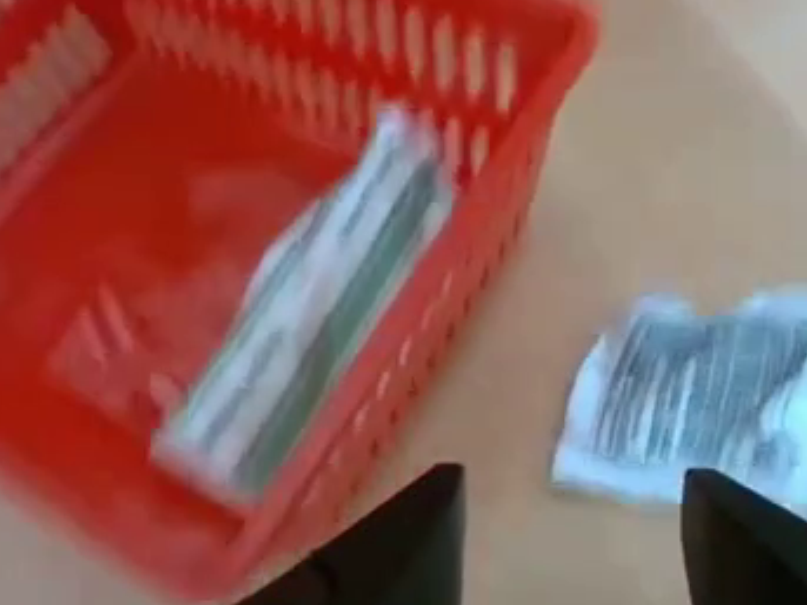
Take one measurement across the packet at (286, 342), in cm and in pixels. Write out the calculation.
Physical span ≈ 8.7 cm
Opposite edges: (195, 479), (430, 126)
Span in the image = √((430 - 195)² + (479 - 126)²) = 424 px
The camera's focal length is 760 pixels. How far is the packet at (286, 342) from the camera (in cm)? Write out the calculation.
Distance = focal length × physical span / span in the image = 760 × 8.7 / 424 = 15.6 cm
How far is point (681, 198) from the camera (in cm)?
19.0
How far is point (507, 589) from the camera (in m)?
0.15
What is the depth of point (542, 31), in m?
0.13
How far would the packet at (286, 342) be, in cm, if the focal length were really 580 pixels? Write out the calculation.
Distance = focal length × physical span / span in the image = 580 × 8.7 / 424 = 11.9 cm
